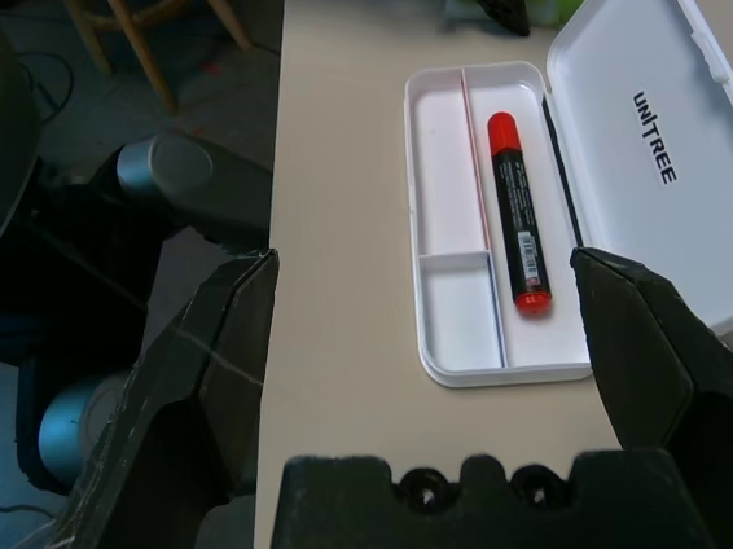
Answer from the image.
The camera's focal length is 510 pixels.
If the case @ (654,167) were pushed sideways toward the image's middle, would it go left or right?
left
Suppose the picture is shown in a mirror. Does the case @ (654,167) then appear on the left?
yes
